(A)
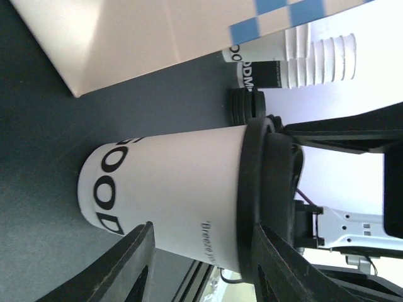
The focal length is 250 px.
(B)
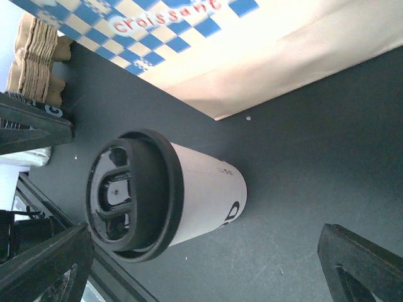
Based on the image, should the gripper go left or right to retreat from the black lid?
Right
